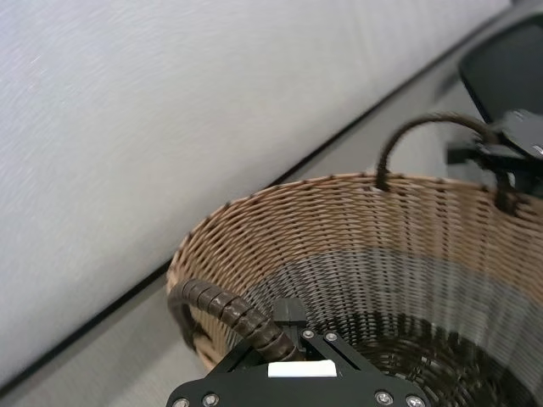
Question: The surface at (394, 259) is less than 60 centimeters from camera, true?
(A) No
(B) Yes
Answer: B

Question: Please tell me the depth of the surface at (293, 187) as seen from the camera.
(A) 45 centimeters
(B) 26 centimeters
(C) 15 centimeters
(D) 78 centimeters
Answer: A

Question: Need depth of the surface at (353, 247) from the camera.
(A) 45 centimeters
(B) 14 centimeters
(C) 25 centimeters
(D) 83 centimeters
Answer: A

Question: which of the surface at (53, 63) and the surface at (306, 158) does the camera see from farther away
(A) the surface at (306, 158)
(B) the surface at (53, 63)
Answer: A

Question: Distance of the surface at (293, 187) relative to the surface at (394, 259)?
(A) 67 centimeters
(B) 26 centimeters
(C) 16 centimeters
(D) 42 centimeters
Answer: C

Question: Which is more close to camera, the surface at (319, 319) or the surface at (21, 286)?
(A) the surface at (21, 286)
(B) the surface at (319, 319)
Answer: A

